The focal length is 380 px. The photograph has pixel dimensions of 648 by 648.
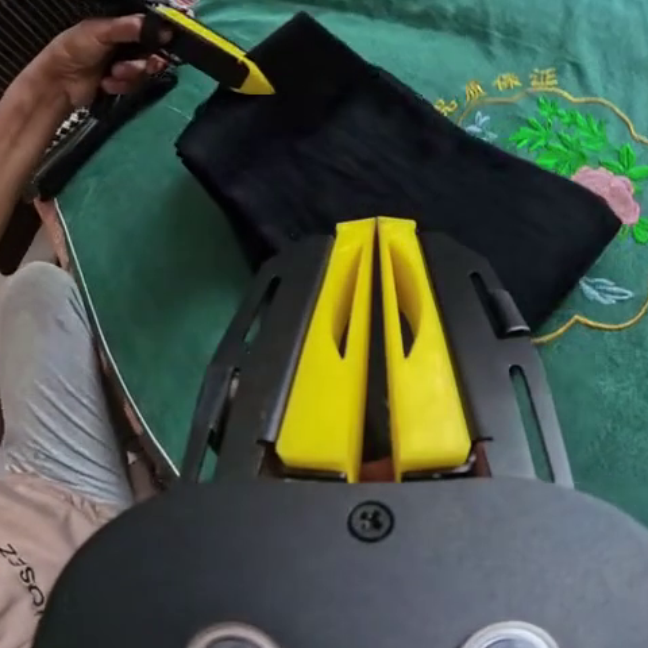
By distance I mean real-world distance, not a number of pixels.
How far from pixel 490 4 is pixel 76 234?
2.110 feet

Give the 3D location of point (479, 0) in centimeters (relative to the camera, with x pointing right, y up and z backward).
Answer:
(17.1, 36.4, -30.4)

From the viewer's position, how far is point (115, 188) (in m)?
0.50

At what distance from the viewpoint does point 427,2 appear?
1.130 ft

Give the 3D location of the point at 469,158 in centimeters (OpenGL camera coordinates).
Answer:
(11.1, 12.5, -25.8)

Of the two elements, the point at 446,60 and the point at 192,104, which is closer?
the point at 446,60

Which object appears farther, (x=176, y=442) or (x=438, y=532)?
(x=176, y=442)

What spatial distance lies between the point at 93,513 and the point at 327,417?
0.50m

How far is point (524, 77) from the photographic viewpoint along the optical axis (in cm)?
27.5

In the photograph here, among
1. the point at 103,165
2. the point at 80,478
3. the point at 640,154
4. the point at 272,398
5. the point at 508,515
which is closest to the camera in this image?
the point at 508,515

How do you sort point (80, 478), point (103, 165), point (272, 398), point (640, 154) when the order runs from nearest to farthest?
point (272, 398)
point (640, 154)
point (80, 478)
point (103, 165)

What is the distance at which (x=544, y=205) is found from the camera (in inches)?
8.98

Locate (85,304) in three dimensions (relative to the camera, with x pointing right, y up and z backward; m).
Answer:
(-0.307, 0.011, -0.449)

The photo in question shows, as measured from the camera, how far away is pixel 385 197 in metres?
0.28

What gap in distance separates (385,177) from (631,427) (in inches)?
10.21

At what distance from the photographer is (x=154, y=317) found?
1.271 ft

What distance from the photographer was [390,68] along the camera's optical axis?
347 mm

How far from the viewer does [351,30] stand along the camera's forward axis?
1.305 ft

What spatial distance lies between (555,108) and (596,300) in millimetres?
179

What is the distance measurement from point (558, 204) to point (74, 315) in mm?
523

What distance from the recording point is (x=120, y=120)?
0.55 metres

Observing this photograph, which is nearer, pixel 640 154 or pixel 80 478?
pixel 640 154

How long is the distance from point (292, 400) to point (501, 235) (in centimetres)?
22.2
